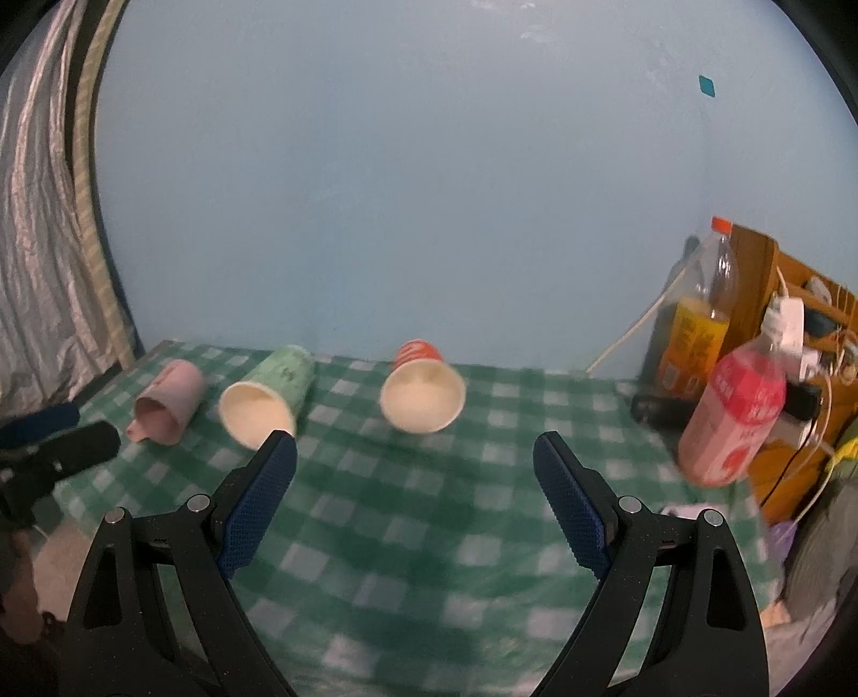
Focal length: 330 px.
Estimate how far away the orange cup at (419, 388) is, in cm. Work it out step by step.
Real size ~ 8.7 cm
Opposite edges: (388, 375), (463, 408)
Size in the image = sqrt((463 - 388)**2 + (408 - 375)**2) = 82 px
Distance = focal length * real size / size in the image = 330 * 8.7 / 82 = 35.0 cm
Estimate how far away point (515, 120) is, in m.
0.306
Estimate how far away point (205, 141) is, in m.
0.361
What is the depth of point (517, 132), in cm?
31.3
